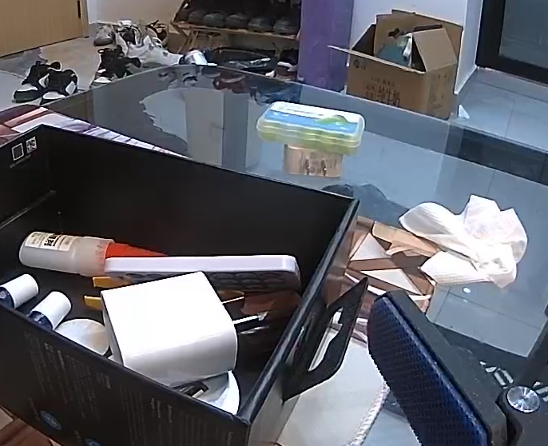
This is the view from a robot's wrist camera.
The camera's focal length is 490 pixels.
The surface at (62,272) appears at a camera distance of 247 millimeters.
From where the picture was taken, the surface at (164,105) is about 492 millimeters away.
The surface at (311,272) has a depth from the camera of 214 millimeters.
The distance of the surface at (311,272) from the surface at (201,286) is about 50 millimeters.
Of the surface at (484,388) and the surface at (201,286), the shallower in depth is the surface at (484,388).
